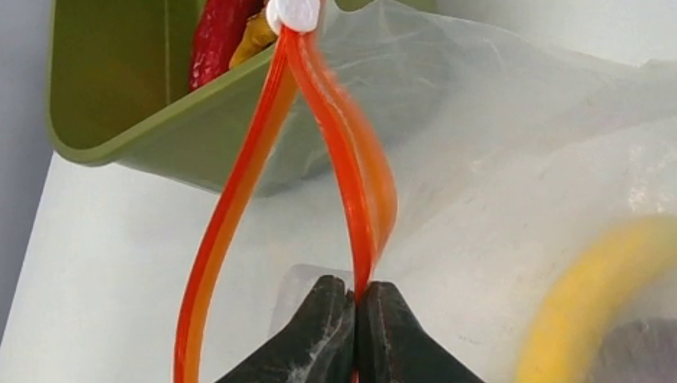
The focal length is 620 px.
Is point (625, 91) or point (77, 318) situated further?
point (77, 318)

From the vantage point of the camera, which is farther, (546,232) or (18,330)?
(18,330)

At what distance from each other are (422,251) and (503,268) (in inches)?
2.12

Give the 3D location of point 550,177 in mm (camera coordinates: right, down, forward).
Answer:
(133, -8, 382)

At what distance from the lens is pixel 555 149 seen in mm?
385

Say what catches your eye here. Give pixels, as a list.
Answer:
- white slider (296, 10)
- red-orange zipper (228, 205)

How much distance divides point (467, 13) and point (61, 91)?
0.310 meters

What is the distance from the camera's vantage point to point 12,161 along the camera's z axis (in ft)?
2.448

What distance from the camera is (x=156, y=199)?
62.3 centimetres

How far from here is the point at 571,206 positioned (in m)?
0.373

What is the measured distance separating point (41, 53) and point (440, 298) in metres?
0.606

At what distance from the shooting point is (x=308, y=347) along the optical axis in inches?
3.90

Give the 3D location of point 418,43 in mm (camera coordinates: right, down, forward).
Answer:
(54, -97, 413)

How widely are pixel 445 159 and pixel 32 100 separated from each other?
1.851 feet

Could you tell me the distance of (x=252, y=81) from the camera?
1.137ft

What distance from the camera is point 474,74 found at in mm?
418

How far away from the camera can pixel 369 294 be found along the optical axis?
0.128 m
